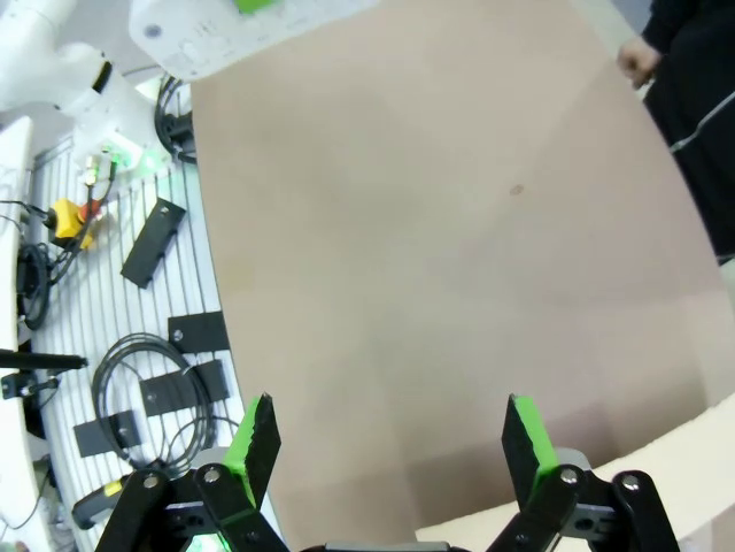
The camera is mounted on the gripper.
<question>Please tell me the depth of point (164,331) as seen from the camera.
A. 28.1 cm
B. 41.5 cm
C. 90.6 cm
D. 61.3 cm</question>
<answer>D</answer>
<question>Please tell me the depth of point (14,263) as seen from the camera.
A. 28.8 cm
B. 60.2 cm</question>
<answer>B</answer>
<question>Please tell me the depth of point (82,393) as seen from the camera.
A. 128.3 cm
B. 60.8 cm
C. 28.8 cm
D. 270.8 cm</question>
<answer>B</answer>
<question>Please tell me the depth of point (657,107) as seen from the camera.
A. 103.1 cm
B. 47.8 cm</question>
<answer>B</answer>
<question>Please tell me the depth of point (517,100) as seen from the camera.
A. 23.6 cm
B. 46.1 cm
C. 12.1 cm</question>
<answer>B</answer>
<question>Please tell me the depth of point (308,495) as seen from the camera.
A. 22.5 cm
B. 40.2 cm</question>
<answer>B</answer>
